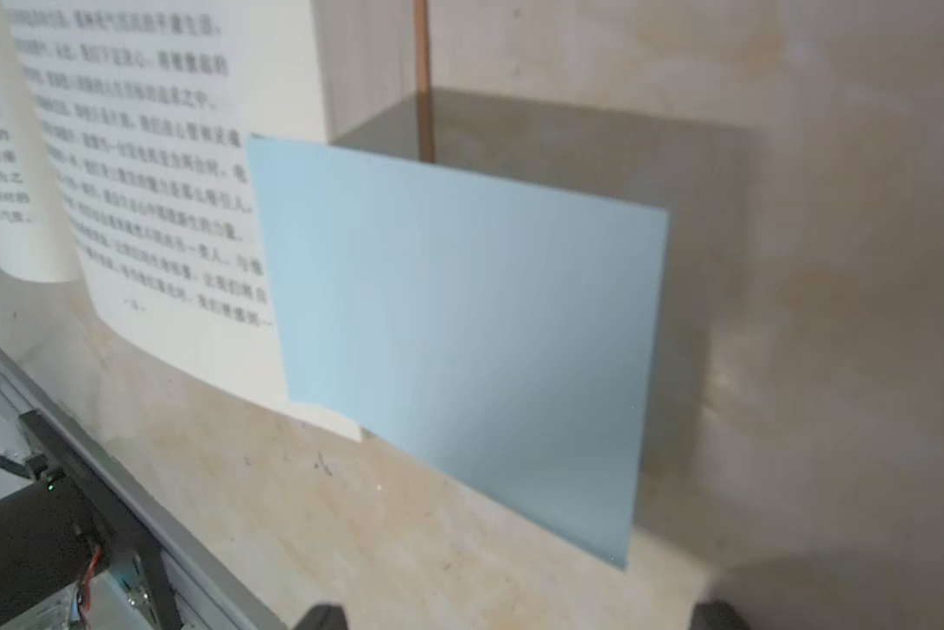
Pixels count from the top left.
gripper to the blue sticky note: go left or go right? Format: JSON
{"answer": "left"}
Tell me the distance from the viewpoint to the blue sticky note. Answer in centimeters. Format: JSON
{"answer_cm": 8.4}
As seen by the hand camera, should the hand move up or down to line up on the blue sticky note? Format: JSON
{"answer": "up"}
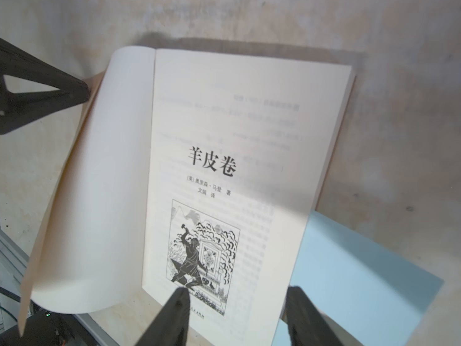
gripper to the blue note: go left or go right? Format: JSON
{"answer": "right"}
Tell me the distance from the viewpoint to the blue note. Answer in centimeters. Format: JSON
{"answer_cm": 12.0}
